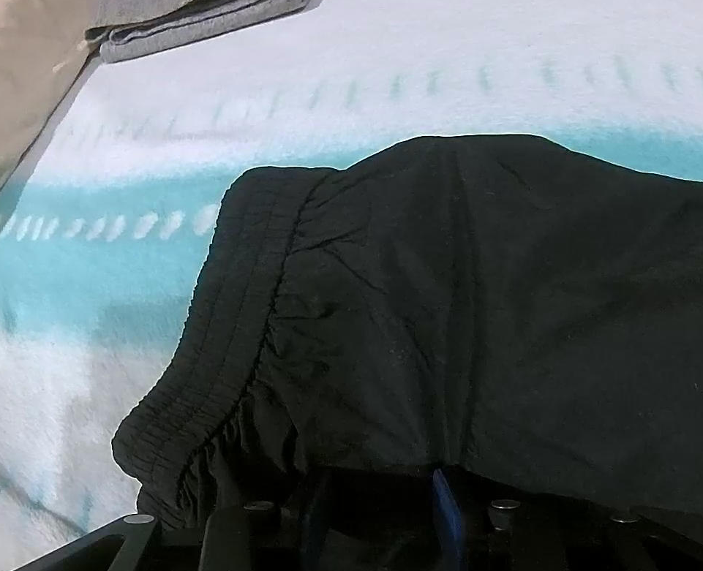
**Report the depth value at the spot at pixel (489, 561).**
8.4 centimetres

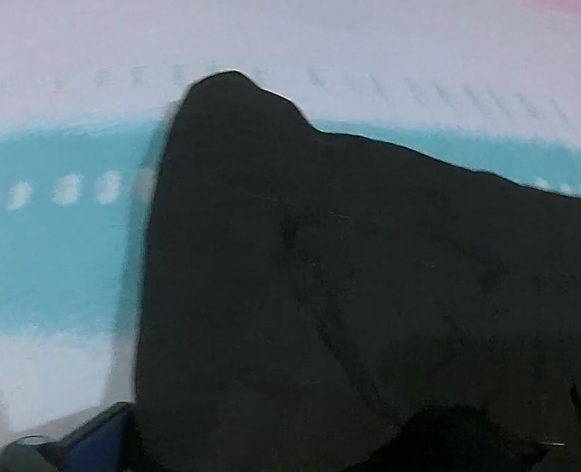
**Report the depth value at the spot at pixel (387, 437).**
13.0 centimetres

